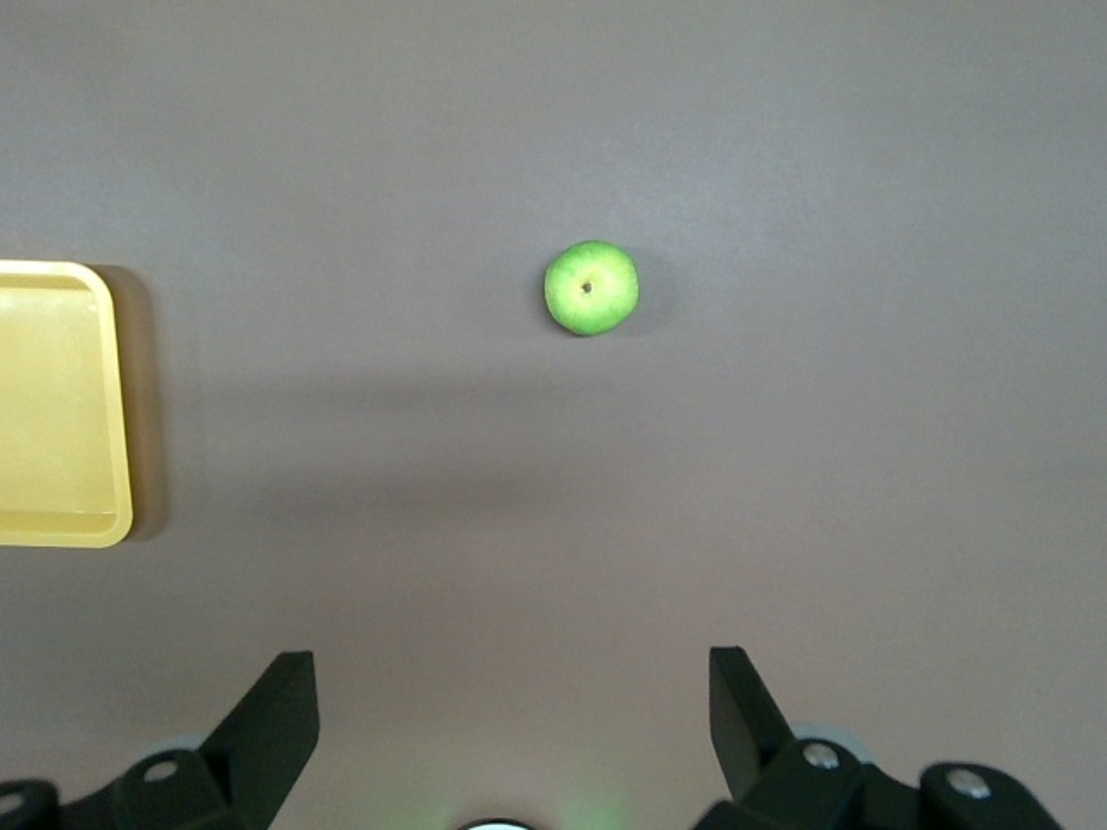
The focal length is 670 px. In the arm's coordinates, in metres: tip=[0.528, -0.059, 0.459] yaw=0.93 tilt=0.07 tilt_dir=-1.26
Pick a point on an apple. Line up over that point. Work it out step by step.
Apple: pixel (590, 280)
Spot straight below the gripper: (562, 394)
Error right in the picture ~ 0.025 m
Error up in the picture ~ 0.101 m
Picture right, in the arm's axes = (cos(yaw), sin(yaw)) = (cos(0.93), sin(0.93)) = (0.598, 0.802)
Picture up, in the arm's axes = (-sin(yaw), cos(yaw)) = (-0.802, 0.598)
Move = error right * picture right + error up * picture up = 0.025 * (0.598, 0.802) + 0.101 * (-0.802, 0.598) = (-0.066, 0.080) m
Target = tip + move = (0.528, -0.059) + (-0.066, 0.080) = (0.462, 0.021) m
Distance to move = sqrt((-0.066)**2 + 0.080**2) = 0.104 m
Already lined up (within 0.02 m)? 0.104 >= 0.02, so no
